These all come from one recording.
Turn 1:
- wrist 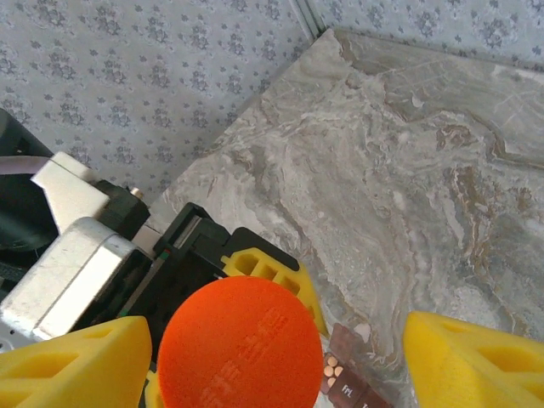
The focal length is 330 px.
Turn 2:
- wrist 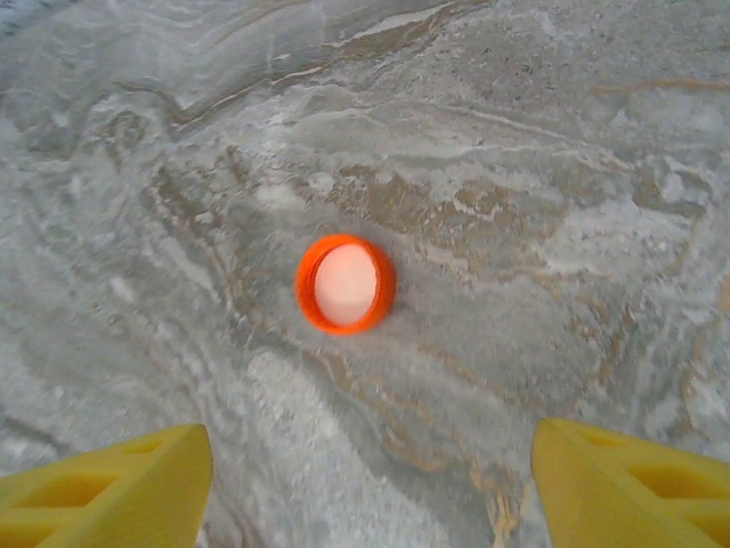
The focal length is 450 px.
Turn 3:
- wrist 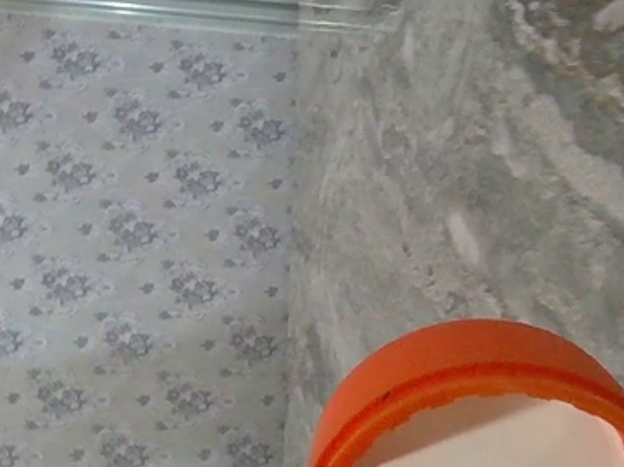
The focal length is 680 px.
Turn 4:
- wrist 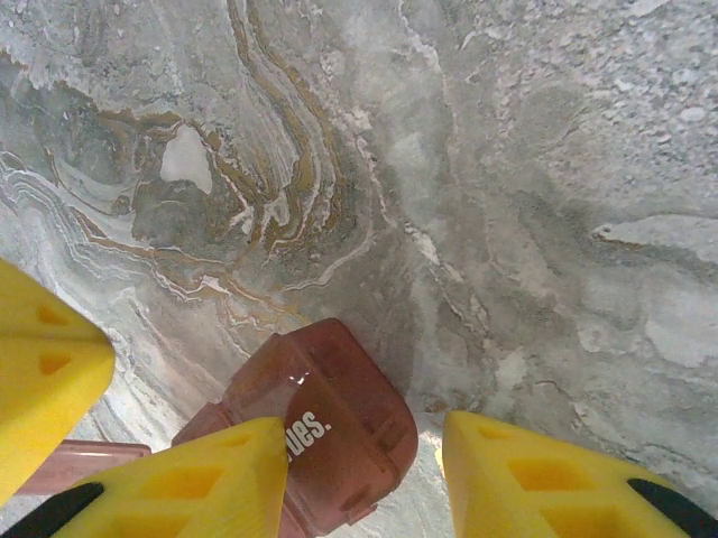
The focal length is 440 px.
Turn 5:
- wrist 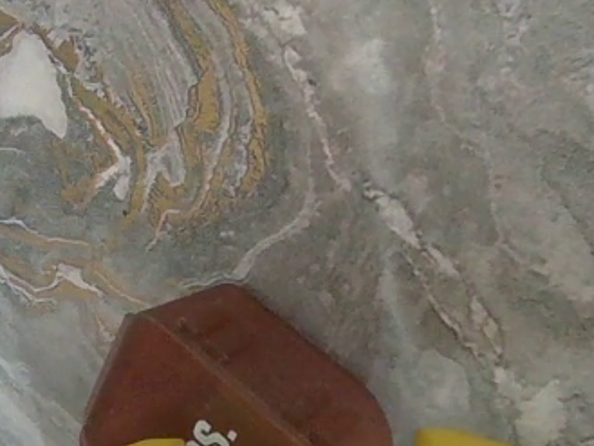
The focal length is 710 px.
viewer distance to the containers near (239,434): 9 cm
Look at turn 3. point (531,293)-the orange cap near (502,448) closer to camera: The orange cap near (502,448)
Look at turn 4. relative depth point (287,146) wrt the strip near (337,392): 2 cm
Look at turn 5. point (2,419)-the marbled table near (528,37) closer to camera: The marbled table near (528,37)
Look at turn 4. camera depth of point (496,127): 9 cm
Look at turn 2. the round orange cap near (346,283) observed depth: 24 cm
